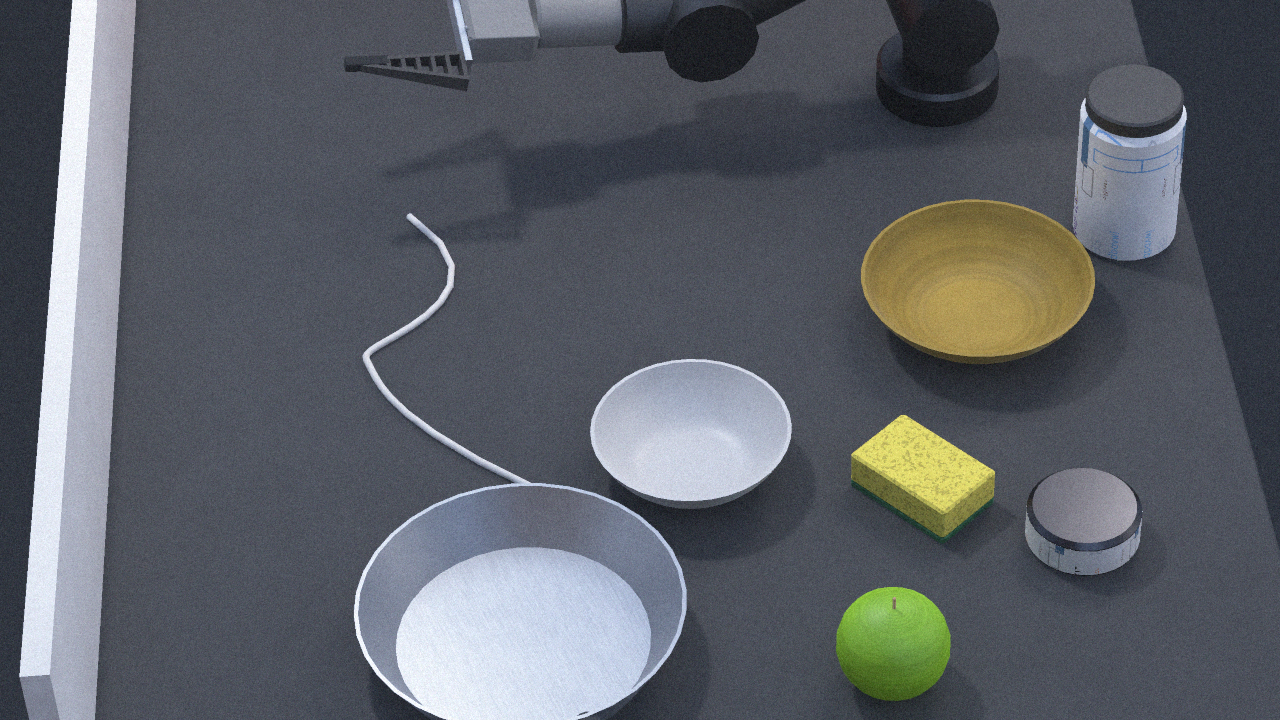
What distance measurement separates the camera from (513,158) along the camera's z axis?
9.842ft

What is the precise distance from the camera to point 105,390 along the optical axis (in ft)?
9.05

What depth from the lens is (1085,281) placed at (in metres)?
2.81

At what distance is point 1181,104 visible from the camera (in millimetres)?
2799

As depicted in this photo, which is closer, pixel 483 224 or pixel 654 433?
pixel 654 433

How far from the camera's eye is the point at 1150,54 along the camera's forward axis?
4.52 metres

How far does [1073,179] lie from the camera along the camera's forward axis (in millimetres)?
2958

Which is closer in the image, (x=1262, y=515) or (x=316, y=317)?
(x=1262, y=515)

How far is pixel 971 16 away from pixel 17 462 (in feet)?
5.05

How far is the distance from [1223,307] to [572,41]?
4.876ft

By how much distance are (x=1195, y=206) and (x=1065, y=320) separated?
1555 millimetres

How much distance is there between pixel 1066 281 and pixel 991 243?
0.08m

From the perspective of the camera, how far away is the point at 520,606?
8.617ft

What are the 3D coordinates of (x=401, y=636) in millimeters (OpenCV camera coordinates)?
(-174, 202, 2609)

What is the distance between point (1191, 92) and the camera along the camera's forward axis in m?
4.47

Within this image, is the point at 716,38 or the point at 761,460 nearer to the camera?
the point at 761,460

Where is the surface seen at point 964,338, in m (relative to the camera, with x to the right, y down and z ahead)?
(0.256, -0.017, 2.818)
